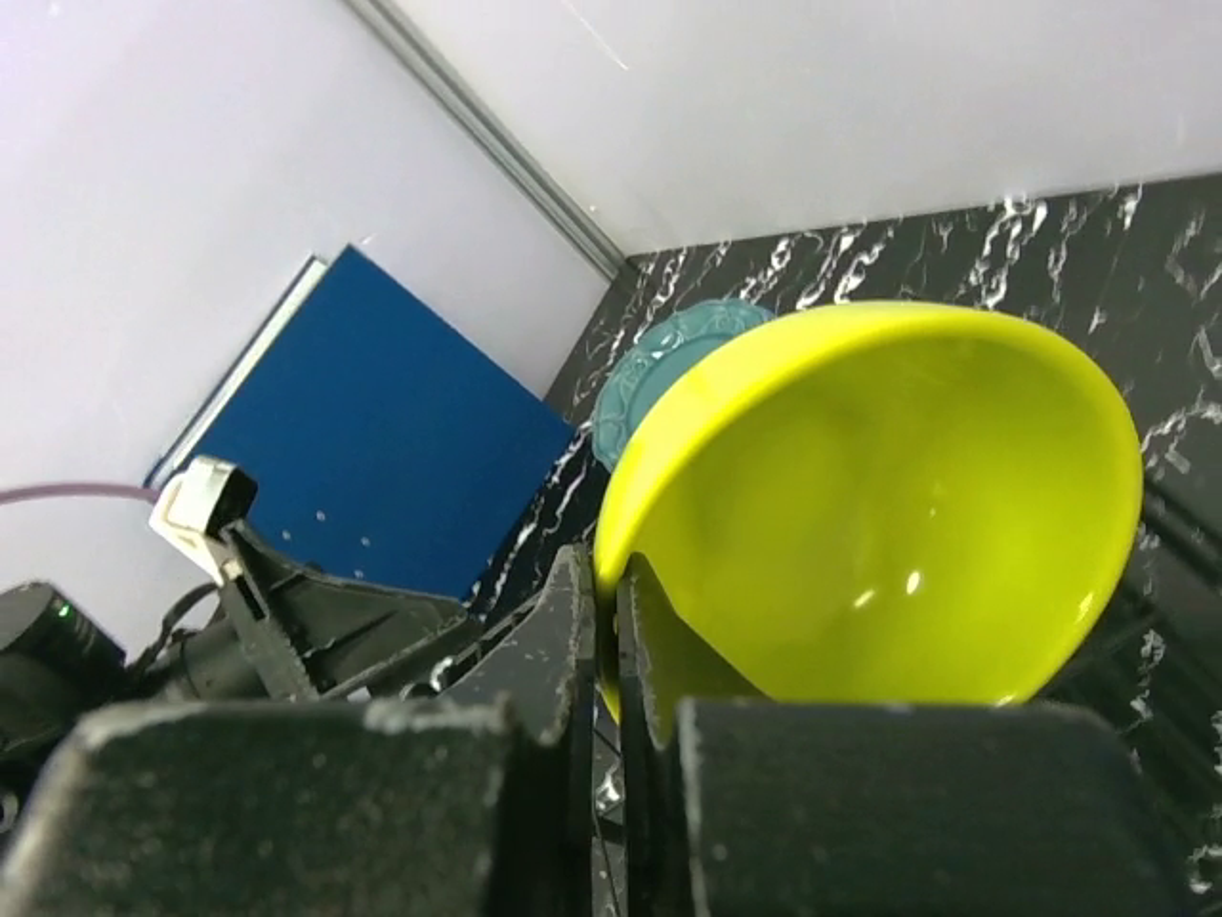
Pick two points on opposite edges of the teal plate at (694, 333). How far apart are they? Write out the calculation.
Actual span ~ 19.1 cm
Edge pixels: (592, 435), (735, 301)
Span in pixels = sqrt((735 - 592)**2 + (435 - 301)**2) = 196 px
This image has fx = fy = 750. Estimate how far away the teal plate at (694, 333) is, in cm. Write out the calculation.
Depth = focal length * actual span / span in pixels = 750 * 19.1 / 196 = 73.1 cm
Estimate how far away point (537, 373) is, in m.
0.952
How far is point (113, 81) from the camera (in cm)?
64.4
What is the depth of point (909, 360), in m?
0.155
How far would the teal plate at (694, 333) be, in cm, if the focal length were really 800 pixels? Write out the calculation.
Depth = focal length * actual span / span in pixels = 800 * 19.1 / 196 = 78.0 cm
